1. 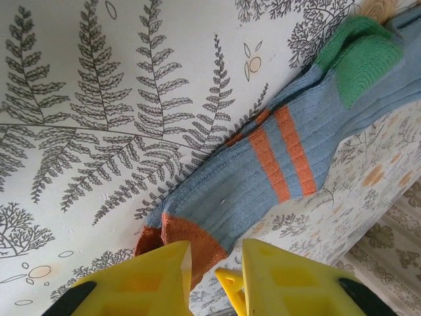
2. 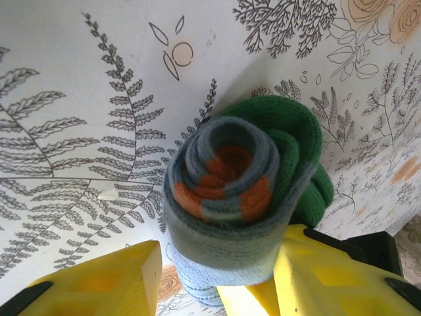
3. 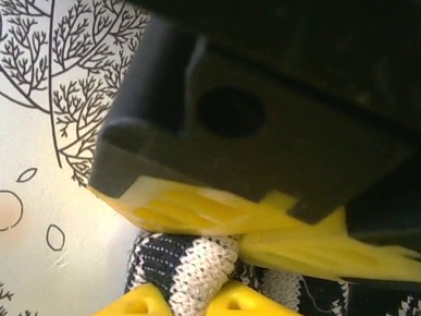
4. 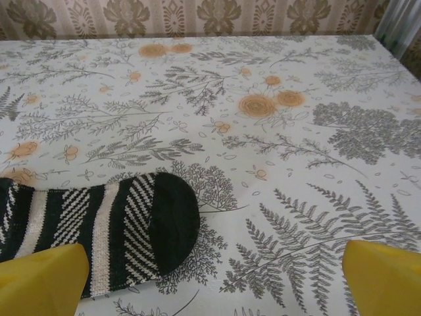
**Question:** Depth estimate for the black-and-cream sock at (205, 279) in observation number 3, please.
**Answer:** 8.3 cm

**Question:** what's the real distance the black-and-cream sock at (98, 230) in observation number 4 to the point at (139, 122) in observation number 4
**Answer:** 12.5 cm

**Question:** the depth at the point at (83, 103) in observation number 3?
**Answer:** 10.4 cm

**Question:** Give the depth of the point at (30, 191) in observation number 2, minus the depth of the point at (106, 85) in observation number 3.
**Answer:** -2.6 cm

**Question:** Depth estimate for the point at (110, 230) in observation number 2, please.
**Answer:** 10.9 cm

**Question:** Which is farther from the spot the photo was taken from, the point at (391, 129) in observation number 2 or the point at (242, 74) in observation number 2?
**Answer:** The point at (391, 129) in observation number 2

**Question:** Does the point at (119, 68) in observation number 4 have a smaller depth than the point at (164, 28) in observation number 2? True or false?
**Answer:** False

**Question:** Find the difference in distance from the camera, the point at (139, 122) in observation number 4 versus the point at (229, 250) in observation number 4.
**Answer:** 8.4 cm

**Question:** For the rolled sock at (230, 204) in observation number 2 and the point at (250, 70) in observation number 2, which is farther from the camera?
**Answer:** The point at (250, 70) in observation number 2

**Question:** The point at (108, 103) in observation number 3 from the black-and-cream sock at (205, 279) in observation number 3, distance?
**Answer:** 5.1 cm

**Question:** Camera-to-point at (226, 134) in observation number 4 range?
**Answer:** 25.5 cm

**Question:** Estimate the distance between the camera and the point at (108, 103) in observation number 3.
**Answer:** 10.7 cm

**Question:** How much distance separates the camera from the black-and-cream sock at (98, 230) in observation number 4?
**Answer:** 17.2 cm

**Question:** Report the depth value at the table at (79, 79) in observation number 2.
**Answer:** 6.9 cm

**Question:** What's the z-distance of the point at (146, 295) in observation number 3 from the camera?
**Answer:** 8.4 cm

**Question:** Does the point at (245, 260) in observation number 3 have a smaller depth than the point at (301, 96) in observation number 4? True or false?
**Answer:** True

